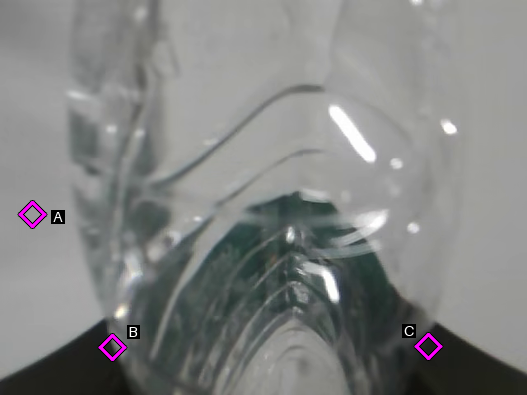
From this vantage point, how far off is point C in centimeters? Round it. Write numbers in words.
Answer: Seven centimetres.
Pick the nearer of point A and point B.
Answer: Point B.
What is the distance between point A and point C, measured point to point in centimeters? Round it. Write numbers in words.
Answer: Twenty-one centimetres.
